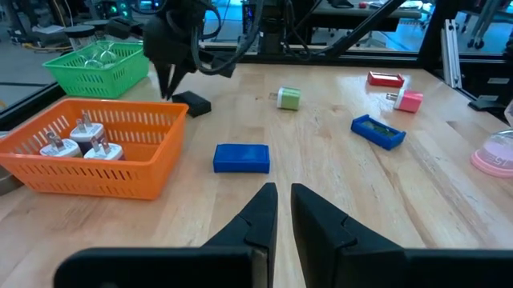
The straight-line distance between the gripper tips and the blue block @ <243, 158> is 7.0 inches.
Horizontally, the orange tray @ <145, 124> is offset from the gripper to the left.
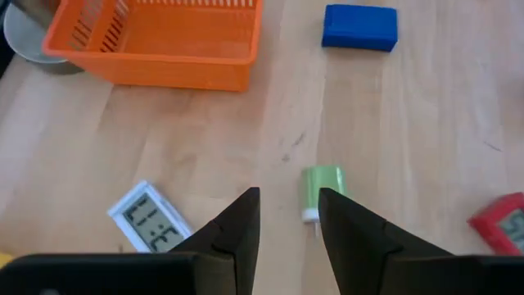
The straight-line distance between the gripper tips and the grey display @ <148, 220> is 5.0 inches.
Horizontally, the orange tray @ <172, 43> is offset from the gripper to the left.
